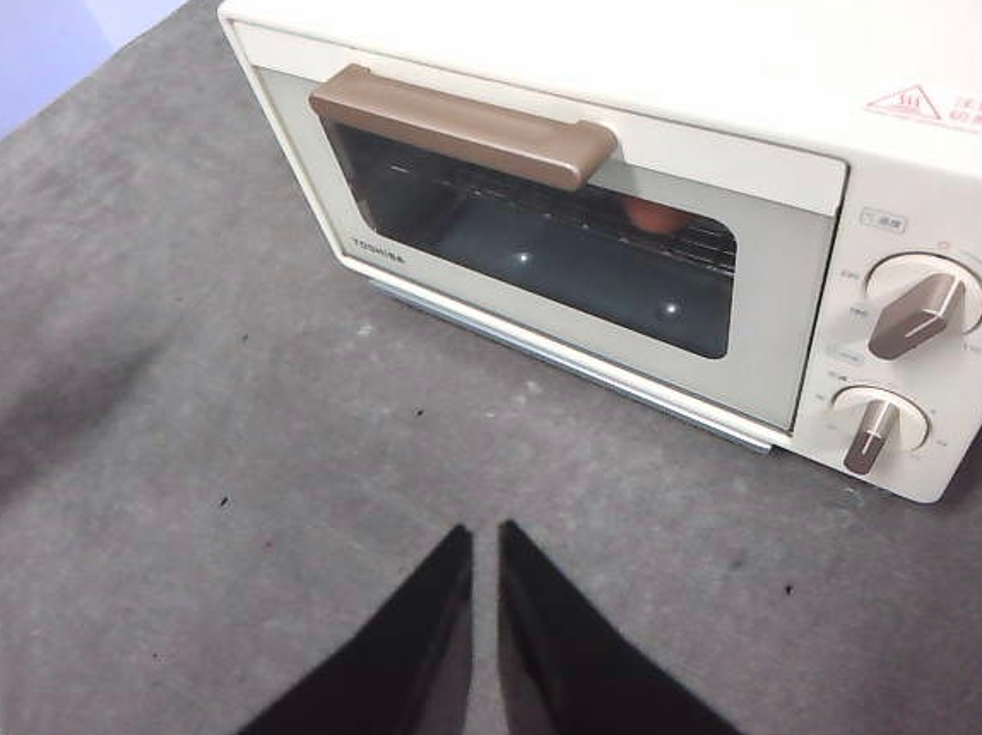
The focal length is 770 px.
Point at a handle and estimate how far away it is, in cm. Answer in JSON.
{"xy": [548, 151], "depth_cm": 28.2}
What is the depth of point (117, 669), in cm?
39.4
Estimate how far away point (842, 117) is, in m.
0.242
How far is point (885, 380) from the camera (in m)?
0.296
